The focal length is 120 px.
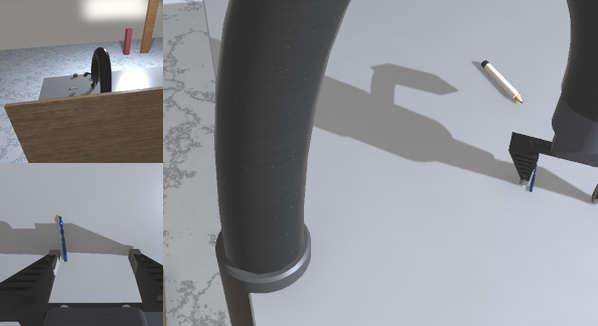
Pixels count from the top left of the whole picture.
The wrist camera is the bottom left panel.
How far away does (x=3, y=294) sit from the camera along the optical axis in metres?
0.080

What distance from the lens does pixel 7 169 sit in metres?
0.092

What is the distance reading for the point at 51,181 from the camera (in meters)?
0.094

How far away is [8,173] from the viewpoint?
94mm

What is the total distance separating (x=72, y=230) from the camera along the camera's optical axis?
0.116 meters

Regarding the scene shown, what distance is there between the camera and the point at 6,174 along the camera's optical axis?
0.310 ft

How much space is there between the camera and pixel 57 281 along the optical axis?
0.159m

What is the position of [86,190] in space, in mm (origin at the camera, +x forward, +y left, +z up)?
(95, -4, 44)

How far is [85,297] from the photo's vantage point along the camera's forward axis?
0.172 meters

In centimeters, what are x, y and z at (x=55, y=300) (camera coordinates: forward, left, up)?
(18.1, 3.4, -7.6)

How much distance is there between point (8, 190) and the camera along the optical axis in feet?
0.332
